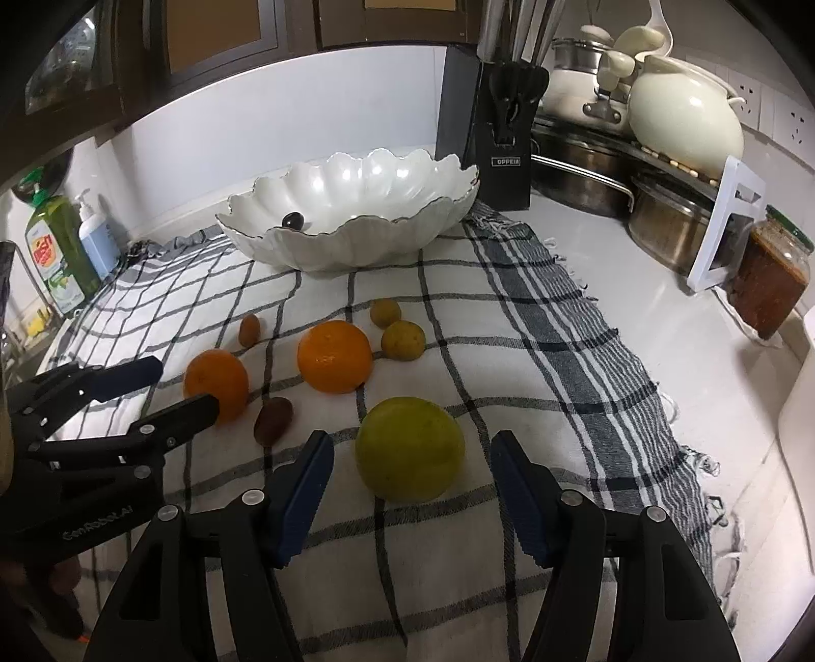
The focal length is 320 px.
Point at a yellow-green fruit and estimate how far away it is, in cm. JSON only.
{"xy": [408, 449], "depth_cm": 11.9}
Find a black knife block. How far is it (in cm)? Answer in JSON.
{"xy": [465, 132], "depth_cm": 31.1}
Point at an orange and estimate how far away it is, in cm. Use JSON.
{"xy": [335, 359], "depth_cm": 17.1}
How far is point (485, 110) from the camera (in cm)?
27.7
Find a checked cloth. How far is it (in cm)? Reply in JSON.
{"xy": [437, 580], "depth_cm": 11.3}
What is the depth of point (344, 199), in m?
0.395
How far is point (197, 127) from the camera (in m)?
0.308
